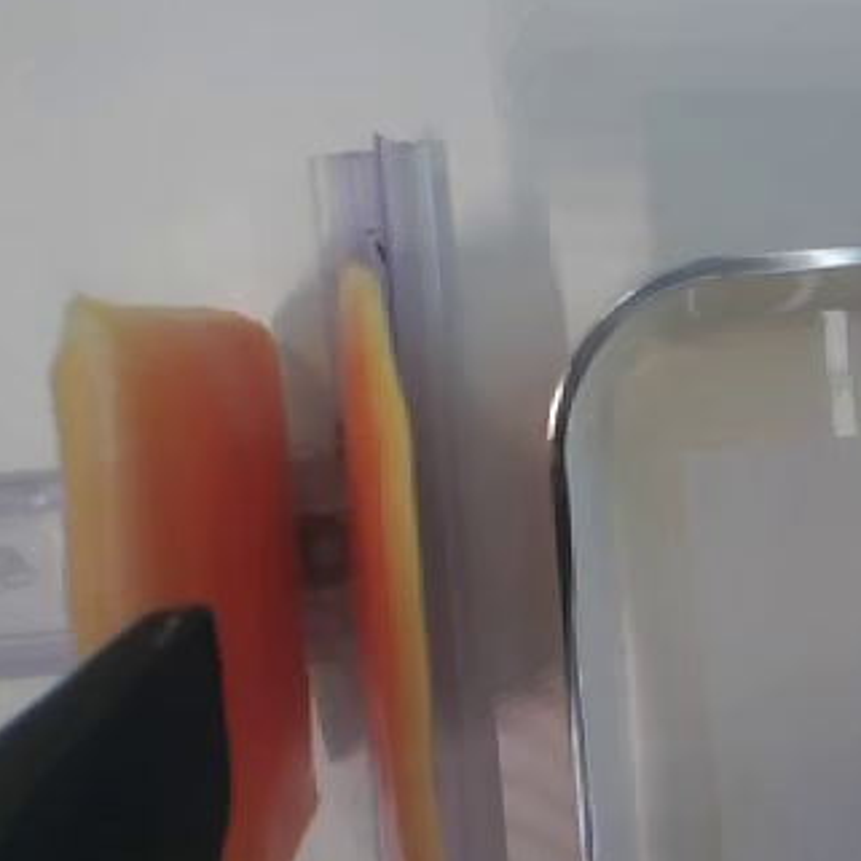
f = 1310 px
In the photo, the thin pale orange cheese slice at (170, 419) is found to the left of the gripper.
